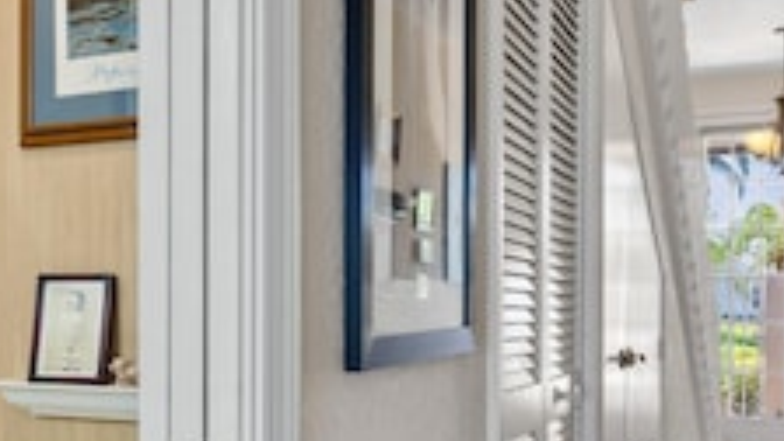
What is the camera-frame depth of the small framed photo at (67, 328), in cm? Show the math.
Edges: (73, 272), (73, 384)
Actual span across the view ~ 22.8 cm
Span in the image = 384 - 272 = 112 px
Focal length ~ 1060 px
Distance = focal length * actual span / span in the image = 1060 * 22.8 / 112 = 215.8 cm
